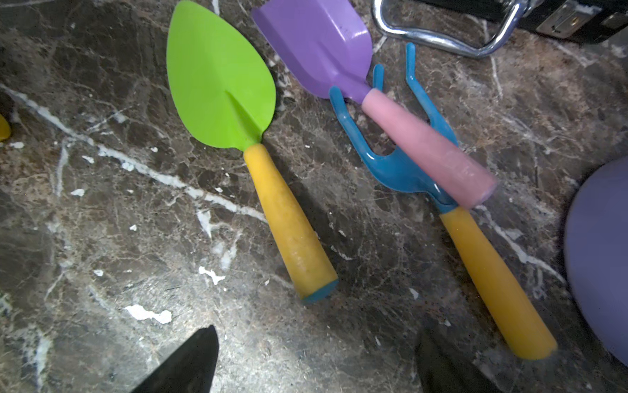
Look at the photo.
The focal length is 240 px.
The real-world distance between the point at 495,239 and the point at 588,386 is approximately 11.3 cm.
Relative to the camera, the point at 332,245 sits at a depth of 17.0 cm.
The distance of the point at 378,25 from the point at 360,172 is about 11.5 cm.
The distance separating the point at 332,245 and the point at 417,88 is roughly 13.4 cm.
